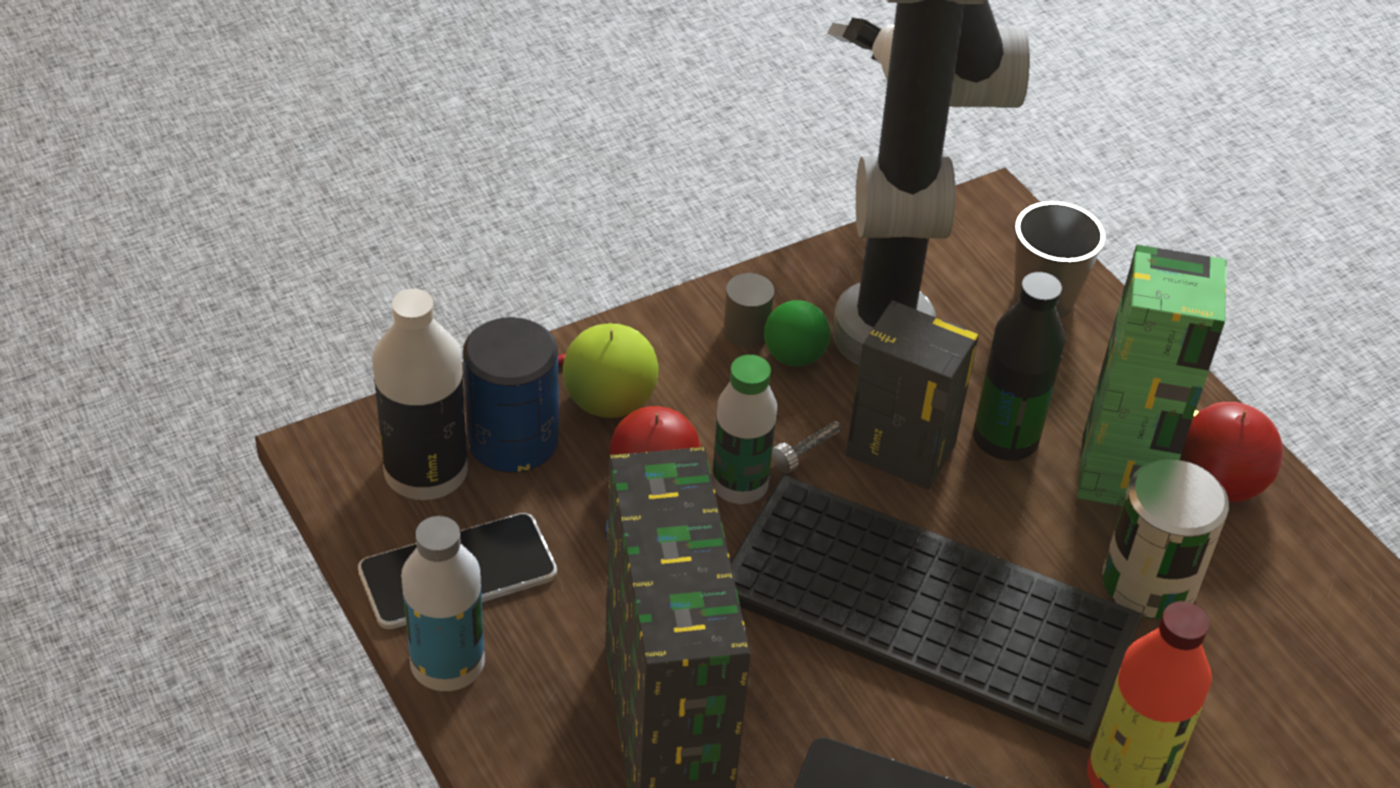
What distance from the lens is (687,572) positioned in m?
1.267

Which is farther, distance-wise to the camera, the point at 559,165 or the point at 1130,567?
the point at 559,165

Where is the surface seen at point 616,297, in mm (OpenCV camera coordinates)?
(-109, -127, 2611)

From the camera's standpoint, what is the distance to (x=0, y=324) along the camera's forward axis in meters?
2.523

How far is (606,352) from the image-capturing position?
1.601 meters

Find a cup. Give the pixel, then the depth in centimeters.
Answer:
[1057,248], 176.3 centimeters

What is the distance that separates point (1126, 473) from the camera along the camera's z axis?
62.20 inches

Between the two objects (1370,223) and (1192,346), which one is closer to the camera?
(1192,346)

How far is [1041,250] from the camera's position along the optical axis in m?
1.766

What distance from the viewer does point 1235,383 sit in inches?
100.63

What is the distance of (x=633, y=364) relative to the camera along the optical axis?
160.3 centimetres

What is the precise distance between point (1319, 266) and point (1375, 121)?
356 millimetres

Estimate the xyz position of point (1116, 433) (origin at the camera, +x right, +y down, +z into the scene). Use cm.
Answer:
(32.4, 3.1, 155.0)

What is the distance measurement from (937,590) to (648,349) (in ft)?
1.010

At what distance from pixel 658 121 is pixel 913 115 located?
1.365 meters

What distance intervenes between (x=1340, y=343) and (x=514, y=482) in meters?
1.429

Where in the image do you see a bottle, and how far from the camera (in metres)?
[443,608], 1.383 metres

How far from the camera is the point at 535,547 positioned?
154.0 cm

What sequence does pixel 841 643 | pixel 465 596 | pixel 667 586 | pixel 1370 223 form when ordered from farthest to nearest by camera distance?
1. pixel 1370 223
2. pixel 841 643
3. pixel 465 596
4. pixel 667 586
